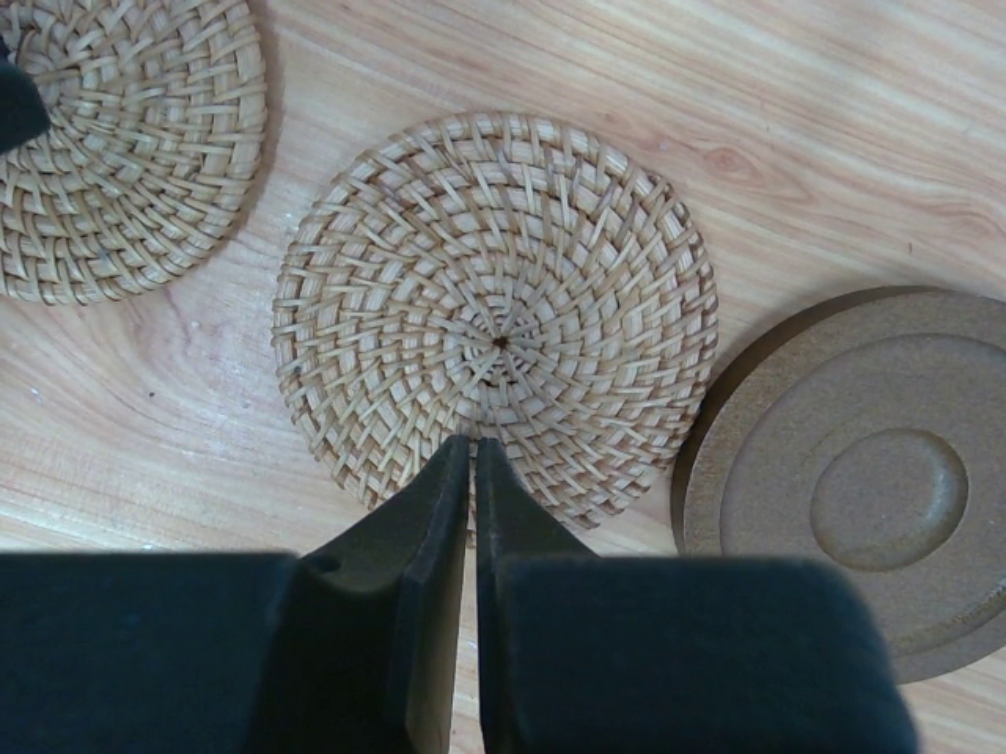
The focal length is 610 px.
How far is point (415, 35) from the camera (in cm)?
13.3
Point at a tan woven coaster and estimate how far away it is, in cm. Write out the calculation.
Pixel: (494, 278)
Endpoints: (278, 295), (716, 336)
Apparent span = √((716 − 278)² + (336 − 295)²) = 440 px
Real span ≈ 10.6 cm
Distance from the camera = focal length × real span / apparent span = 610 × 10.6 / 440 = 14.7 cm
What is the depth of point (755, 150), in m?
0.14
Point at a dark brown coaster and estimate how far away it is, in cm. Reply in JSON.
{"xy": [846, 443], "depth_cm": 15.4}
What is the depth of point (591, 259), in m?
0.14
